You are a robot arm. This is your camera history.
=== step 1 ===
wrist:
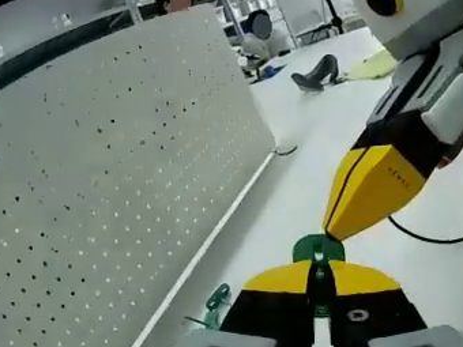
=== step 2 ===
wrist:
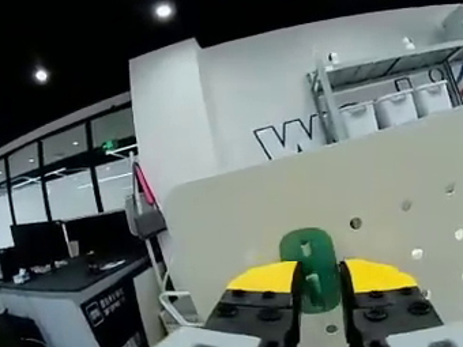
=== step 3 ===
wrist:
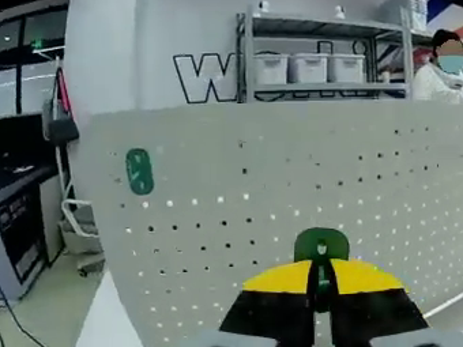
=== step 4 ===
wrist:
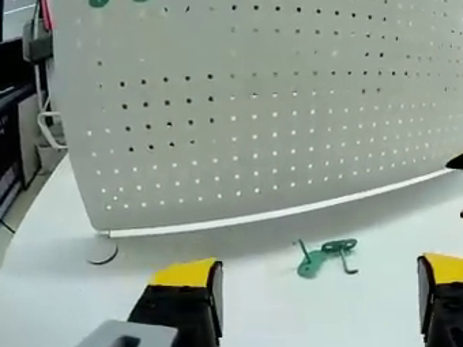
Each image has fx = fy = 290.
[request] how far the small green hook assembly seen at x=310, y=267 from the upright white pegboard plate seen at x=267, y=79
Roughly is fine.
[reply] Approximately 23 cm.
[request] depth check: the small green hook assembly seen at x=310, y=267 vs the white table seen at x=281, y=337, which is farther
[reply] The small green hook assembly, by depth.
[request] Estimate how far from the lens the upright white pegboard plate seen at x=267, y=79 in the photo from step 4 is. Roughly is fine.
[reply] Close to 32 cm.
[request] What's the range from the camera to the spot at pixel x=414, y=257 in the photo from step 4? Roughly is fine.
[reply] Somewhere near 30 cm.
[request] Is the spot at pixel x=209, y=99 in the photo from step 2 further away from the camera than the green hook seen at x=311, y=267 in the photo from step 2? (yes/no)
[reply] Yes.
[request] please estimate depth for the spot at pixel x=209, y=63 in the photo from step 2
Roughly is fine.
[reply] That's 273 cm.
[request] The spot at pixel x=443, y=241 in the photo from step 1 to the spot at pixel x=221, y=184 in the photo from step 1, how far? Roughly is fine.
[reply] Approximately 38 cm.
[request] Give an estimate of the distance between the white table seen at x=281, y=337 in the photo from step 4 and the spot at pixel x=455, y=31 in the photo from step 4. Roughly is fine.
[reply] I'd say 51 cm.
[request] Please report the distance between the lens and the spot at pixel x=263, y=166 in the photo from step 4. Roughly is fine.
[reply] Its depth is about 37 cm.
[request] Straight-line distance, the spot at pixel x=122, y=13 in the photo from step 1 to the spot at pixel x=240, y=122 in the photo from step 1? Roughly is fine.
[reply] Close to 249 cm.
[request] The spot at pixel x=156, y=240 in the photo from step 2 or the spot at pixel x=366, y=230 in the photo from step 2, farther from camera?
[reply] The more distant is the spot at pixel x=156, y=240 in the photo from step 2.
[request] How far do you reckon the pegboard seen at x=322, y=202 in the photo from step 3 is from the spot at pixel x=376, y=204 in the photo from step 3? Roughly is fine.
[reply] Close to 7 cm.
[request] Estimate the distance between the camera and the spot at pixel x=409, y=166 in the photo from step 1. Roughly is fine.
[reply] The depth is 10 cm.
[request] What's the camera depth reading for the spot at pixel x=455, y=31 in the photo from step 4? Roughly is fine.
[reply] Roughly 32 cm from the viewpoint.
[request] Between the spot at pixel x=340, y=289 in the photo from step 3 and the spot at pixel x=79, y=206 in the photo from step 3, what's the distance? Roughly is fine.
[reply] Around 229 cm, point to point.
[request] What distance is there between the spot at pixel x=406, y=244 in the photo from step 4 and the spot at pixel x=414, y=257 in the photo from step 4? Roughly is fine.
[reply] I get 3 cm.
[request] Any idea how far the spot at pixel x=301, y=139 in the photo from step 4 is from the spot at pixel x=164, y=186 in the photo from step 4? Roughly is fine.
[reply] It comes to 19 cm.
